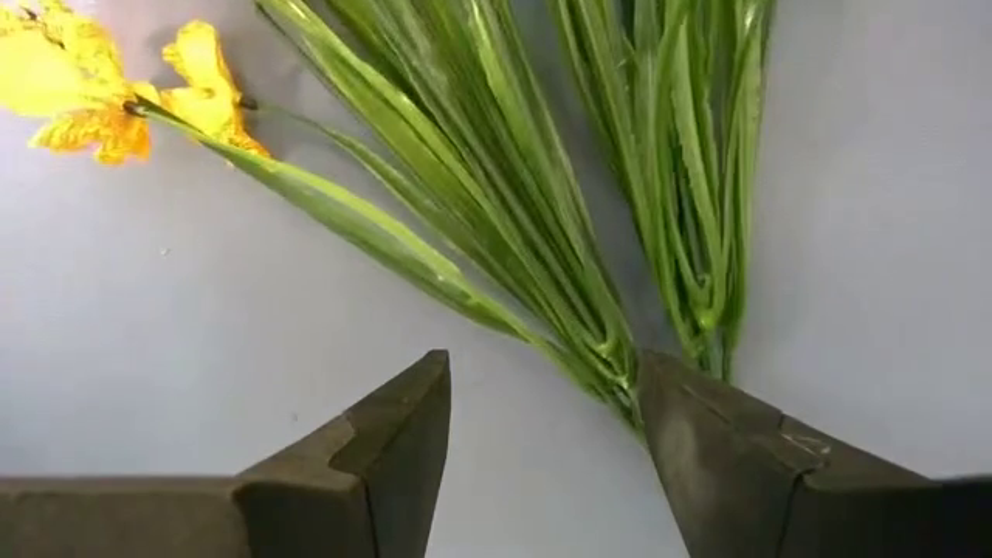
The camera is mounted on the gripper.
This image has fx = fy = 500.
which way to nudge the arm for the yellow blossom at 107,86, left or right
Left
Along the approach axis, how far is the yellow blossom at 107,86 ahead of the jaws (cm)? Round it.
5 cm
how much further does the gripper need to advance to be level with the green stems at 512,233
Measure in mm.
13 mm
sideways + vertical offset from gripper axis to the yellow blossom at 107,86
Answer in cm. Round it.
Left by 11 cm, up by 6 cm
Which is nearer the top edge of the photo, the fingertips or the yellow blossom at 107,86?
The yellow blossom at 107,86
